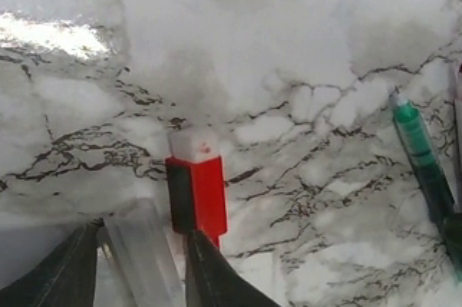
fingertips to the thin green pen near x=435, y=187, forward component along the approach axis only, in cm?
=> 6.5 centimeters
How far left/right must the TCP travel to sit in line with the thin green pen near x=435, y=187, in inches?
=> 4.8 inches to the right
